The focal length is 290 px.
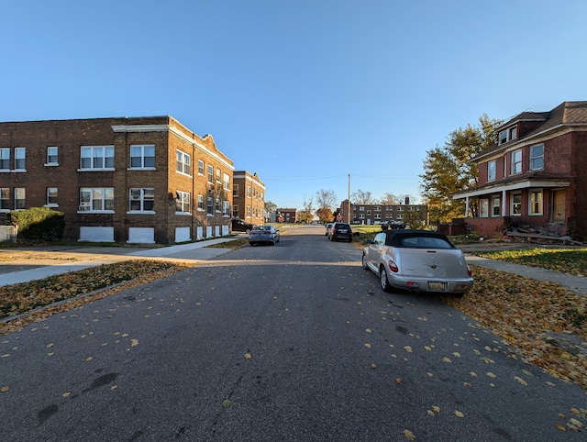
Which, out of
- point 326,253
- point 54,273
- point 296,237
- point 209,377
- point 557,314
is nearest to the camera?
point 209,377

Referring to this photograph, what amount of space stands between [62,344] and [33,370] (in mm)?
816

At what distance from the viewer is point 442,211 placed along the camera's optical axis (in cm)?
3378

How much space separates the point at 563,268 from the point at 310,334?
10.3 metres

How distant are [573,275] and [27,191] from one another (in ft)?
101

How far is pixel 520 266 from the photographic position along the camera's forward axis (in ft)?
34.5

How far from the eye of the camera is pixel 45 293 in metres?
6.77

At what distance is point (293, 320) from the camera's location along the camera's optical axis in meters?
5.04

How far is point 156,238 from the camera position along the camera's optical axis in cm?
1956

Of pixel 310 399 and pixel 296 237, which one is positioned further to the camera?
pixel 296 237

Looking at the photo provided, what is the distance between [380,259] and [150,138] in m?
18.2

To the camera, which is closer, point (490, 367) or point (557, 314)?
point (490, 367)

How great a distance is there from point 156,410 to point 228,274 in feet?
22.4

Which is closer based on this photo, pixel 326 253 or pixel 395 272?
pixel 395 272

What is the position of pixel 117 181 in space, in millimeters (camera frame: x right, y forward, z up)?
(-12129, 19891, 2755)

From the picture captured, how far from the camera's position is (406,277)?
6.32 metres

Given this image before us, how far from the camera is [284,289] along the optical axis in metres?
7.31

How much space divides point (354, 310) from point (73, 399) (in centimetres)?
440

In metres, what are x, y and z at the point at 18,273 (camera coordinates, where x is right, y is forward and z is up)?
(-8.28, 8.68, -1.59)

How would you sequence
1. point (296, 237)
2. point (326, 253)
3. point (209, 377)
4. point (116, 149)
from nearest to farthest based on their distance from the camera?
1. point (209, 377)
2. point (326, 253)
3. point (116, 149)
4. point (296, 237)

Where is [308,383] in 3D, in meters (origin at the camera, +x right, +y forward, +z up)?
(0.16, 3.12, -1.76)

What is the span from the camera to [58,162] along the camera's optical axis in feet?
68.2

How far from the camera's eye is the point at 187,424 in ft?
8.17
